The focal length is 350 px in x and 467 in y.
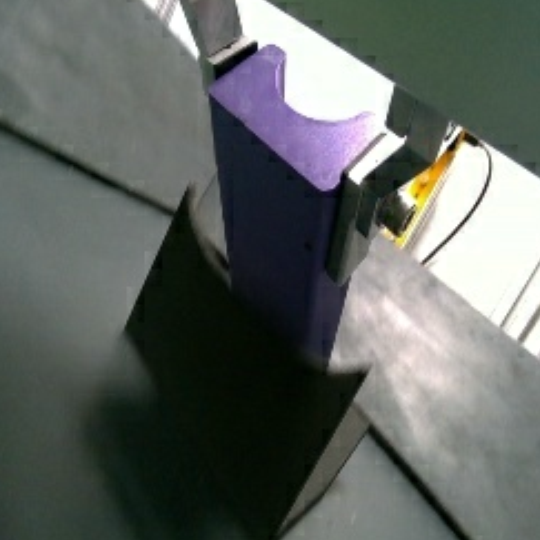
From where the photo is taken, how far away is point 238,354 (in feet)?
0.531

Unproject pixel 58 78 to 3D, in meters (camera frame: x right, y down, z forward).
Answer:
(-0.210, -0.142, 0.338)

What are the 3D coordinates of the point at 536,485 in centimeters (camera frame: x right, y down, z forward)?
(24.4, 14.8, 32.2)

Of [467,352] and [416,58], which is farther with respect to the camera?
[467,352]

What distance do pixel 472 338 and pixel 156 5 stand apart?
94.2 centimetres

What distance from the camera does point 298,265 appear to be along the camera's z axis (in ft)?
0.413

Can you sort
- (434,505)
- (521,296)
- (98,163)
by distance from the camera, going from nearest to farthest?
(434,505)
(98,163)
(521,296)

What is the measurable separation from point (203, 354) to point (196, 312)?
1.7cm

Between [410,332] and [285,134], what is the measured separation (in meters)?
0.343

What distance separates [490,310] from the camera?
51.3cm

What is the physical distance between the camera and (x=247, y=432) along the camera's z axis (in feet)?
0.506

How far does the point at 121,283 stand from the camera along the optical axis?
23.9 cm

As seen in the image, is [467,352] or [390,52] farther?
[467,352]

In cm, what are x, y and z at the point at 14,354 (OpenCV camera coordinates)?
(-10.2, 2.5, 13.5)

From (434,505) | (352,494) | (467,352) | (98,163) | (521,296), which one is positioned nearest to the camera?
(352,494)

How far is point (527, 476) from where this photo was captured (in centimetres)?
32.5

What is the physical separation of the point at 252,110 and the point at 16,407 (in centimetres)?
11.4

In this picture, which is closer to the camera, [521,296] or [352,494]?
[352,494]

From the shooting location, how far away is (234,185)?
13.4 cm

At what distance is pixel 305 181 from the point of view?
0.346ft

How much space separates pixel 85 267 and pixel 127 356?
0.225 ft

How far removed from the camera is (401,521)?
9.94 inches

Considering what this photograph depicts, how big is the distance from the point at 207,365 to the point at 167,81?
0.396 m
